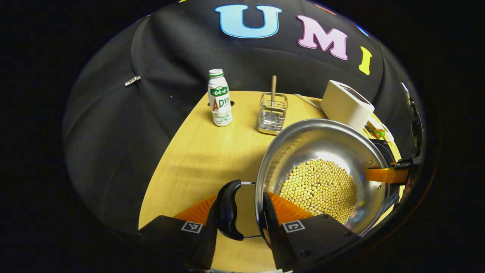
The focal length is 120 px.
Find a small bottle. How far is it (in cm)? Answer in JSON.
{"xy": [218, 88], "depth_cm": 29.4}
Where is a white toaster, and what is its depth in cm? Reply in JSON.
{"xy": [346, 106], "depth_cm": 29.9}
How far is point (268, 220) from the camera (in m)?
0.080
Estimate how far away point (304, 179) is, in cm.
19.4
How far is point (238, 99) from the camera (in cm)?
52.9
